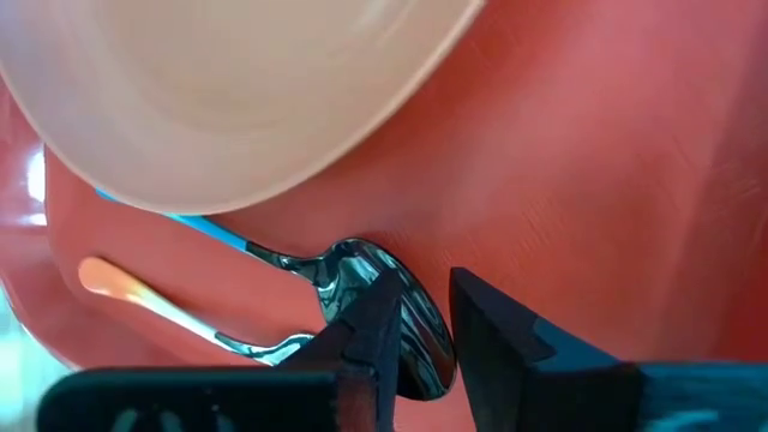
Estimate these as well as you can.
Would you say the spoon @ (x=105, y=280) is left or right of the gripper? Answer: Left.
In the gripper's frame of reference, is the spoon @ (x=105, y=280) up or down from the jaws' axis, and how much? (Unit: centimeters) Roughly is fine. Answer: Down 5 cm.
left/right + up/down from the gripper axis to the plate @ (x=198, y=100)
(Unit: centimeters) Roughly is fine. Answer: Left 9 cm / up 4 cm.
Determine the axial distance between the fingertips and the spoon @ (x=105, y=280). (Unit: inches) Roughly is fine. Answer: 3 in.
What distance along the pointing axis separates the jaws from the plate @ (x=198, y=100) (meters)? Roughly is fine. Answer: 0.07 m.
